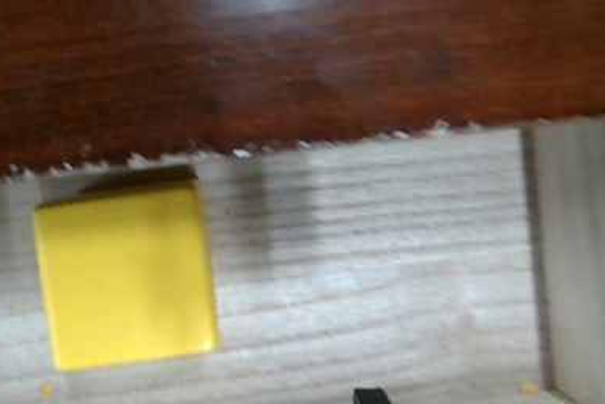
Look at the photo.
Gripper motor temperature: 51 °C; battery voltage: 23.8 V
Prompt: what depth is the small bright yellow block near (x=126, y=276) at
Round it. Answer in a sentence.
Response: The distance from the camera to the small bright yellow block near (x=126, y=276) is 0.18 m.

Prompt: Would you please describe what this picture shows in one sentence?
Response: The picture looks down at a yellow square block lying on a pale wood-grained surface, with a glossy dark reddish-brown wooden panel with a chipped edge across the top.

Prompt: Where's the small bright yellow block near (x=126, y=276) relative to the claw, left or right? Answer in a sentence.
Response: Relative to the gripper, the small bright yellow block near (x=126, y=276) is on the left.

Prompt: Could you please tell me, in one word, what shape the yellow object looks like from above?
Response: Square

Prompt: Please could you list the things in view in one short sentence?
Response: There is a yellow block, a pale wood-grained surface, a dark brown wooden panel and a small black object at the bottom edge.

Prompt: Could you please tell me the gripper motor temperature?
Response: It is 51 °C.

